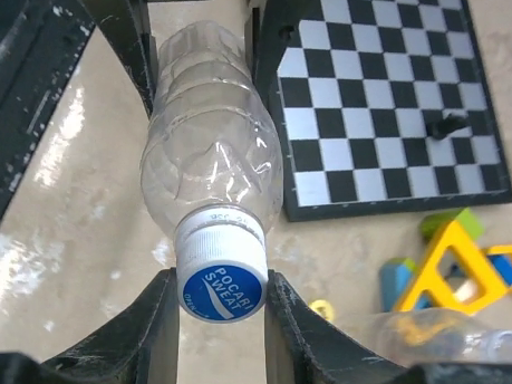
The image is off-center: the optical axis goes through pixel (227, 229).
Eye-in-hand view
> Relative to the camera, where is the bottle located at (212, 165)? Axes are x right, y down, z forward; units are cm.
(-0.6, -2.4, 16.5)
